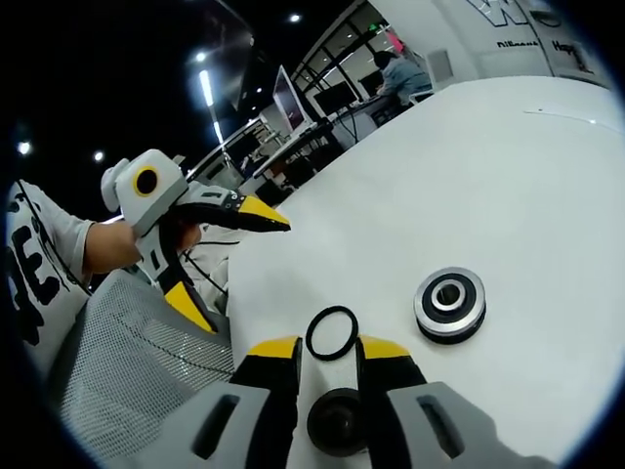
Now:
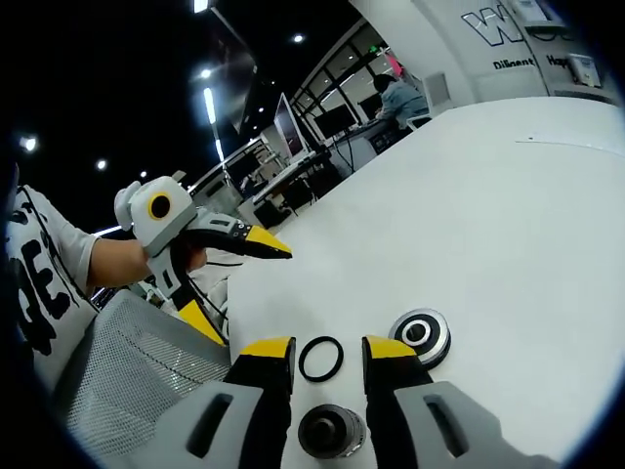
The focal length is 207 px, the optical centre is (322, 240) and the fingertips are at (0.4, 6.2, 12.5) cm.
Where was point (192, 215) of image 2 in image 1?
[183, 189]
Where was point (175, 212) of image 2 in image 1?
[163, 187]
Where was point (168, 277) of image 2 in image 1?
[156, 257]
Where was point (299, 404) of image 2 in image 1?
[307, 389]
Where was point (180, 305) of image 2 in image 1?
[166, 288]
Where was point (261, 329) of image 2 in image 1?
[260, 306]
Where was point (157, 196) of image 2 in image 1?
[143, 171]
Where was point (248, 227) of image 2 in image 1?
[242, 197]
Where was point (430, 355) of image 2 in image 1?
[466, 323]
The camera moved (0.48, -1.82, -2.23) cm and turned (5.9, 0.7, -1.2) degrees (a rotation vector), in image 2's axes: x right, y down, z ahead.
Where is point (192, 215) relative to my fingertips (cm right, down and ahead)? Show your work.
In image 1: (183, 189)
Lens distortion: too large to triangulate
Depth by eye ≈ 20.5 cm
Right of the camera ≈ -15.0 cm
Down from the camera ≈ -2.9 cm
Offset = (right, down, depth) - fingertips = (-15.0, -2.9, 20.5) - (0.4, 6.2, 12.5) = (-15.4, -9.1, 8.0) cm
If I closed now, would that point be between the fingertips? no
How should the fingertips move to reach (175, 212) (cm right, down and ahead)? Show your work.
In image 1: (163, 187)
Lens distortion: too large to triangulate
Depth by eye ≈ 17.8 cm
Right of the camera ≈ -15.6 cm
Down from the camera ≈ -3.0 cm
Offset = (right, down, depth) - fingertips = (-15.6, -3.0, 17.8) - (0.4, 6.2, 12.5) = (-16.0, -9.2, 5.3) cm
If I closed now, would that point be between the fingertips? no
